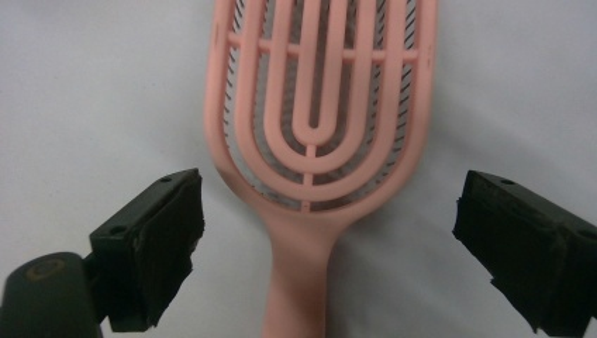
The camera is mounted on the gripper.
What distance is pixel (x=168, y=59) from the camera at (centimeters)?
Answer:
About 13.6 centimetres
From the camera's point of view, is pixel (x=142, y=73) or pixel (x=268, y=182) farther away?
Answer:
Pixel (x=142, y=73)
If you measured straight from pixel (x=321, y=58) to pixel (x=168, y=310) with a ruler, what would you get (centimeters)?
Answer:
About 12.1 centimetres
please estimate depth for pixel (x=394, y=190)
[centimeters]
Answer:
About 10.1 centimetres
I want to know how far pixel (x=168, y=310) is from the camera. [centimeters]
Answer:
About 13.2 centimetres
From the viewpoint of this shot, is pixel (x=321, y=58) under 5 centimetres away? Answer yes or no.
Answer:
No
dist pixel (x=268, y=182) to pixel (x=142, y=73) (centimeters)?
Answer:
About 8.2 centimetres
